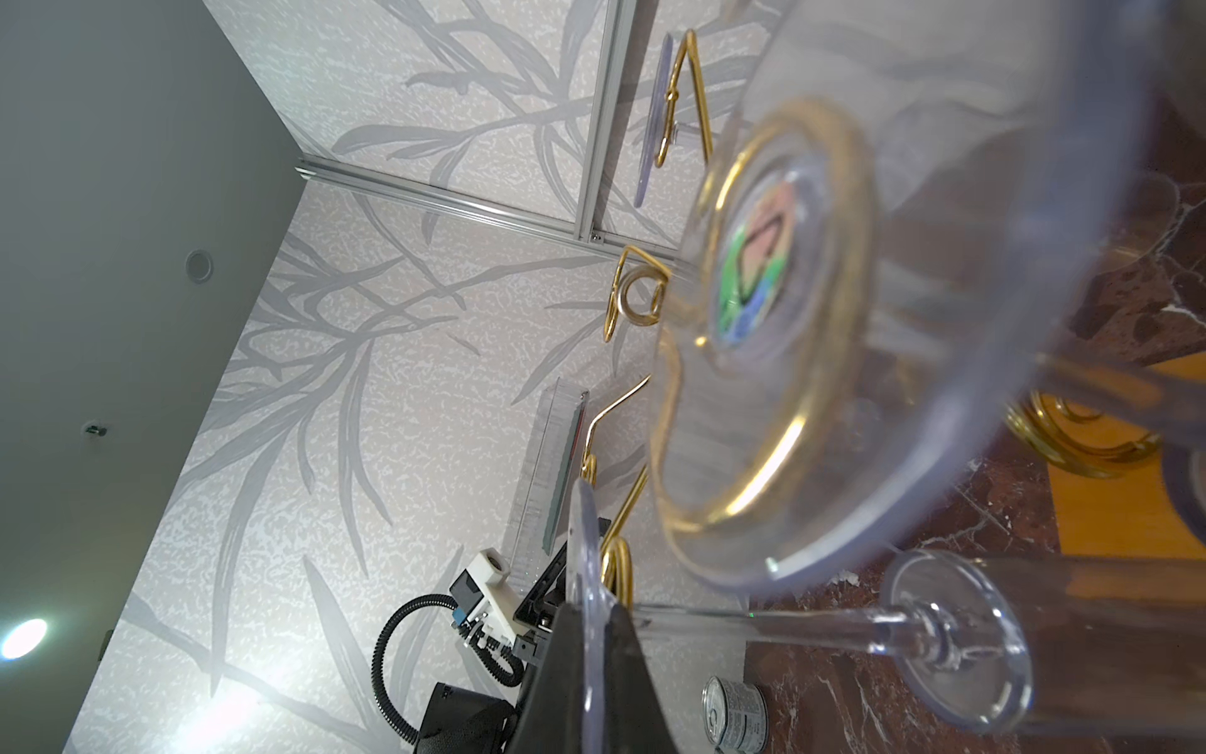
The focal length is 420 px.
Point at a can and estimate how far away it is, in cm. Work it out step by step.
Location: (735, 705)
Edge pixels: (703, 715), (767, 715)
Apparent span = 767 - 703 = 64 px
Real span ~ 8.5 cm
Distance from the camera = focal length * real span / apparent span = 420 * 8.5 / 64 = 55.8 cm
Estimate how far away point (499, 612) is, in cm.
36.5
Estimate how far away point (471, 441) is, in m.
0.753
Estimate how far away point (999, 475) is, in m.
0.343
